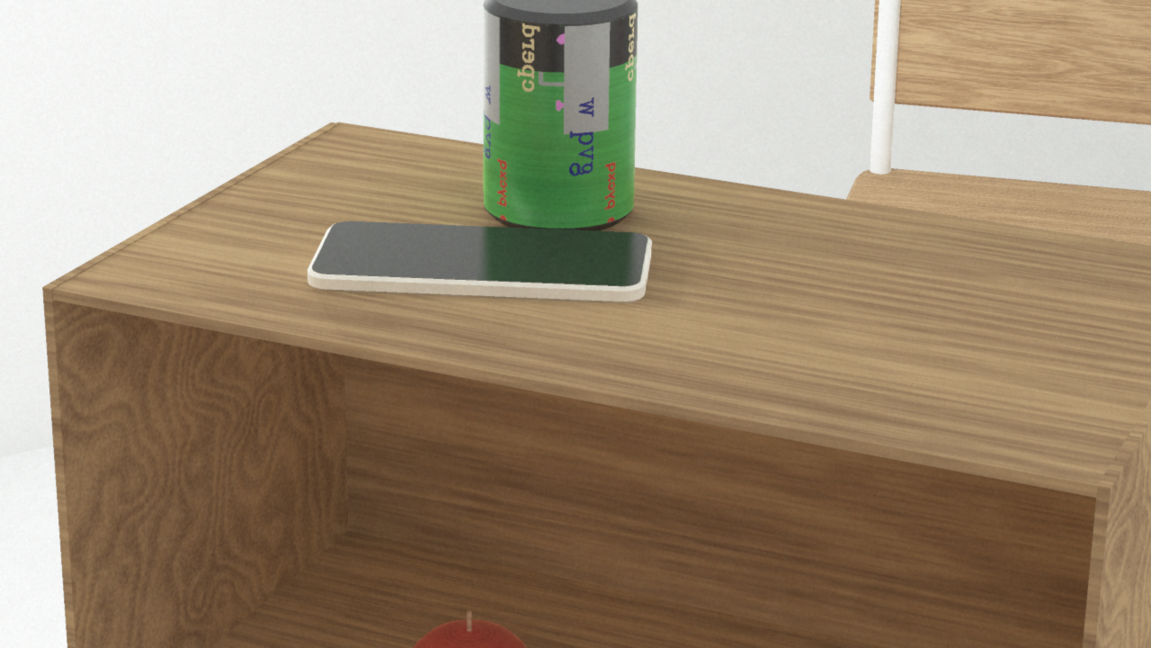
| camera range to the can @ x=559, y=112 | 126 centimeters |
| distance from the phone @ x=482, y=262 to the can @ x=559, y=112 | 9 centimeters |
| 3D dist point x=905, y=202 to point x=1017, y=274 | 226 centimeters |
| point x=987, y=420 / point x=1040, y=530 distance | 28 centimeters |
